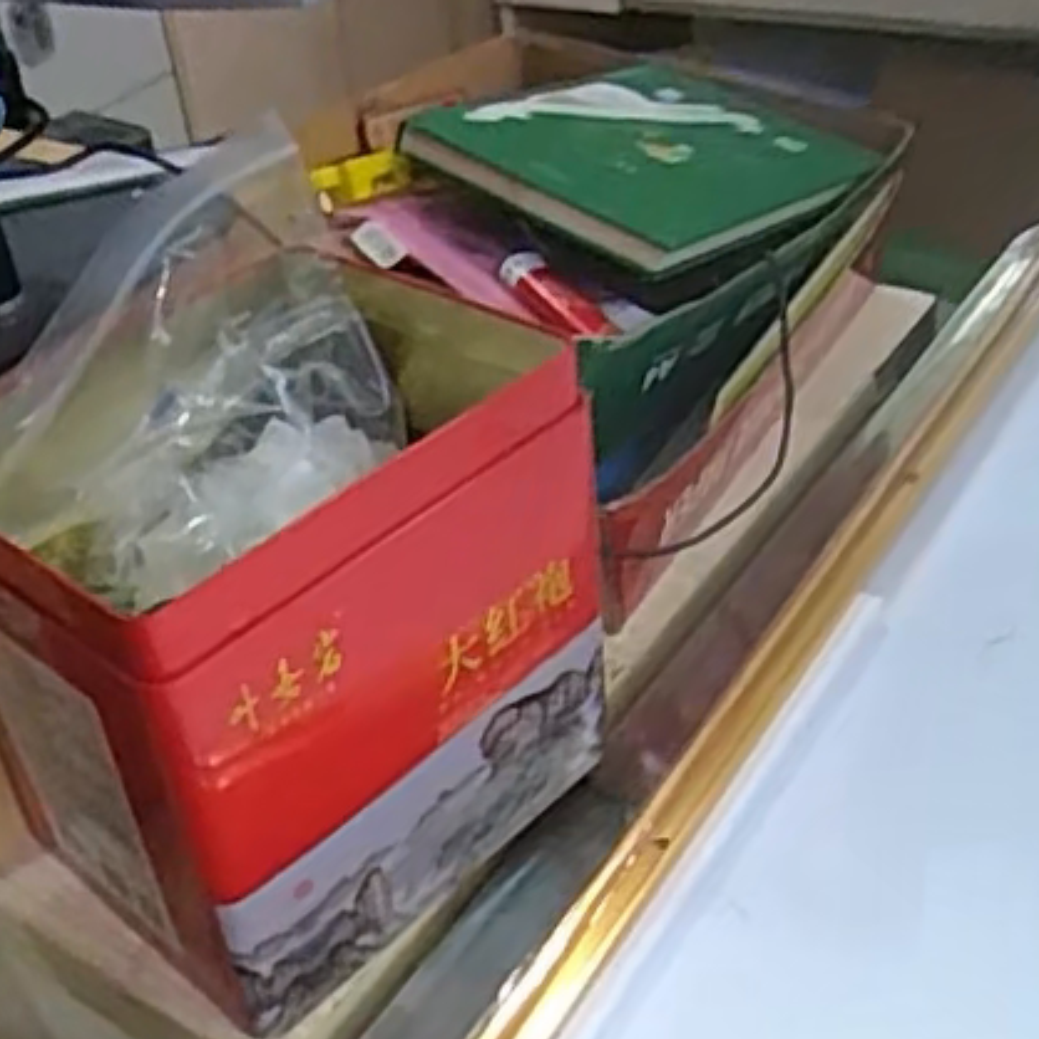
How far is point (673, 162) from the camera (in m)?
0.613
